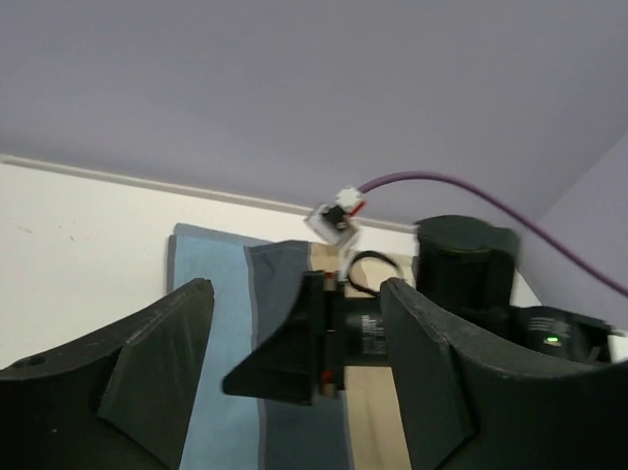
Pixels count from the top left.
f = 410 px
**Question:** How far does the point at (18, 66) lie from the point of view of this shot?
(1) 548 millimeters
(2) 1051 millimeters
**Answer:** (1)

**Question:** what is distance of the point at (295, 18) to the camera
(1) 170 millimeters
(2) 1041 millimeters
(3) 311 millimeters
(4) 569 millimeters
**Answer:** (4)

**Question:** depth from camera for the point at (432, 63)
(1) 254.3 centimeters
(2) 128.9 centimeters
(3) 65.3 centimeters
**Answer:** (3)

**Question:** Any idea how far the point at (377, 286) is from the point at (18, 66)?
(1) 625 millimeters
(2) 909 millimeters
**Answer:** (1)

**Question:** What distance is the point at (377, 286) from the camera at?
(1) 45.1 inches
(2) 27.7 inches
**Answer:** (2)

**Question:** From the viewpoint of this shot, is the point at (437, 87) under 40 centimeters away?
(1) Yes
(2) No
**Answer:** (2)

